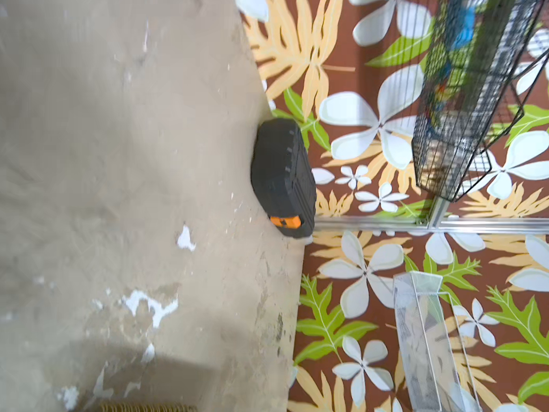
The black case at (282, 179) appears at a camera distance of 15.9 inches.
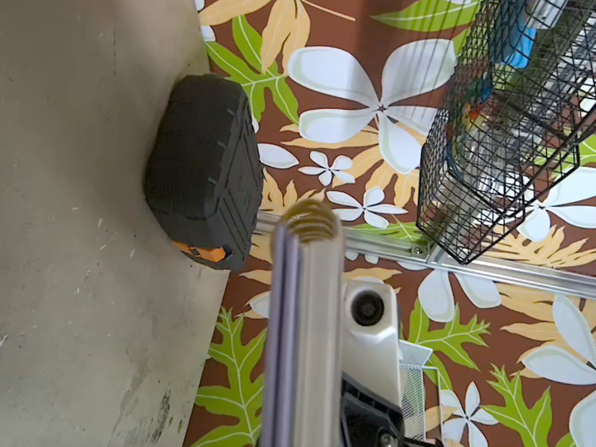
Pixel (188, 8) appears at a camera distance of 16.5 inches.
